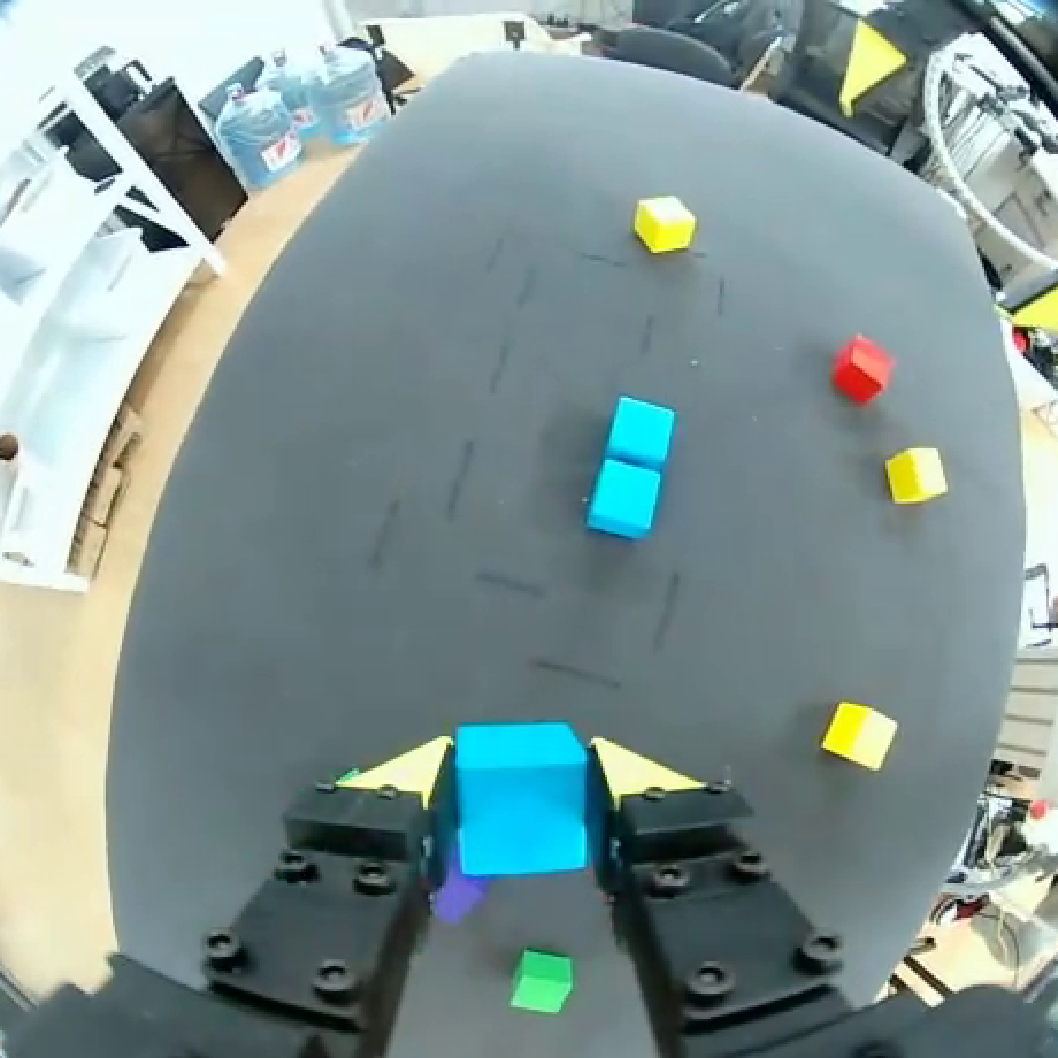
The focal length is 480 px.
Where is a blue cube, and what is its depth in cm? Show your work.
Location: (624, 500)
Edge pixels: (595, 493), (653, 507)
Span in the image = √((653 - 595)² + (507 - 493)²) = 60 px
Actual span ≈ 3.0 cm
Distance from the camera = focal length × actual span / span in the image = 480 × 3.0 / 60 = 24.0 cm
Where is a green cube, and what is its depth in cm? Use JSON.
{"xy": [541, 978], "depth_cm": 20.3}
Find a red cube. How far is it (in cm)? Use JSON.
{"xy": [863, 366], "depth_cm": 23.9}
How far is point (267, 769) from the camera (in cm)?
25.3
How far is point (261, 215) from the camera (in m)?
1.214
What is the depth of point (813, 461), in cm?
26.4
